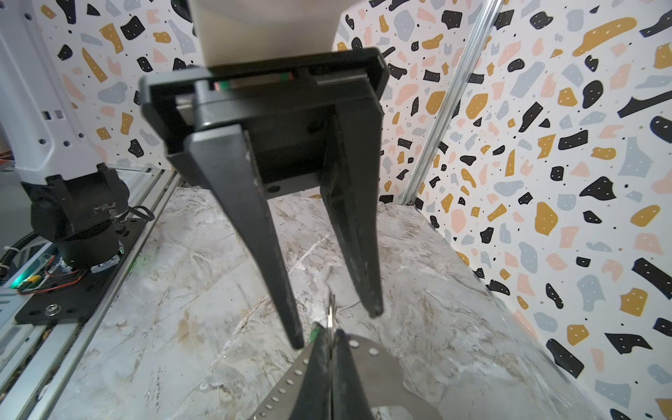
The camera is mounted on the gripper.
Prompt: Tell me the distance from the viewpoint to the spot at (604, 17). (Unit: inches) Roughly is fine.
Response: About 16in

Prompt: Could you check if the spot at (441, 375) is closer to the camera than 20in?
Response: Yes

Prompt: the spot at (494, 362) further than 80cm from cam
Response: No

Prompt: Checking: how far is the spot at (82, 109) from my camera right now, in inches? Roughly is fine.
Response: About 21in

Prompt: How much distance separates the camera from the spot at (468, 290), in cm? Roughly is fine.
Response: About 53cm

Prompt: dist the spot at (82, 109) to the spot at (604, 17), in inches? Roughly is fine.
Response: About 41in

